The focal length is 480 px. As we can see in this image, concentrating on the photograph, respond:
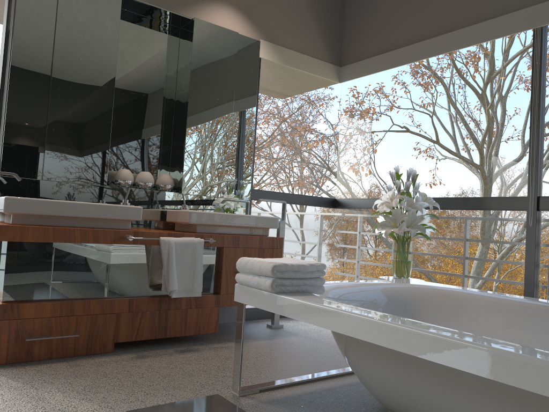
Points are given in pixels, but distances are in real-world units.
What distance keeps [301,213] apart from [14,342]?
24.2ft

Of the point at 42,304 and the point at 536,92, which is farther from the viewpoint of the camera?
the point at 536,92

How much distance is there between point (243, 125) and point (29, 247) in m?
1.89

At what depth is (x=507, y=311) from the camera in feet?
7.71

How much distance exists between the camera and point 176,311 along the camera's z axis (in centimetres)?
299

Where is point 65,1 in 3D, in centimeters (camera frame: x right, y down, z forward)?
(-133, -127, 302)

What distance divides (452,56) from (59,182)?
469 inches

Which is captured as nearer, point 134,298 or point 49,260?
point 49,260

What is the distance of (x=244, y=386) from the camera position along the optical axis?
226cm

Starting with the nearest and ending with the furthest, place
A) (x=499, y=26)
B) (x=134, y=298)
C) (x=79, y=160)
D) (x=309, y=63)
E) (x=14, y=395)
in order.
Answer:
1. (x=14, y=395)
2. (x=134, y=298)
3. (x=79, y=160)
4. (x=499, y=26)
5. (x=309, y=63)

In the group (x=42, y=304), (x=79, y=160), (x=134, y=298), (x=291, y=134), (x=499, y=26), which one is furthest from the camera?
(x=291, y=134)

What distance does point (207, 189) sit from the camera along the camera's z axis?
363cm

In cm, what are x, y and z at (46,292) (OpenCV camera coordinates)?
(-124, 50, 258)

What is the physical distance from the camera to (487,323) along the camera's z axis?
7.89ft

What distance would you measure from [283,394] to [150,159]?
2075 millimetres

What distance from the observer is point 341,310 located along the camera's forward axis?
5.59 ft

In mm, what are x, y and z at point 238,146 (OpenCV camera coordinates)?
(-291, -442, 3821)

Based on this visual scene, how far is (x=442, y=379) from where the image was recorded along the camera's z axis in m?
1.63

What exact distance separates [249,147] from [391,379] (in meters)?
2.43

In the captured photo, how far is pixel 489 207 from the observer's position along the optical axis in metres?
3.28

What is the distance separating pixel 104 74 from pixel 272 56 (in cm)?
146

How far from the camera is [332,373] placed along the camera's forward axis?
256 cm

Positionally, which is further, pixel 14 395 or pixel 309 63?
pixel 309 63
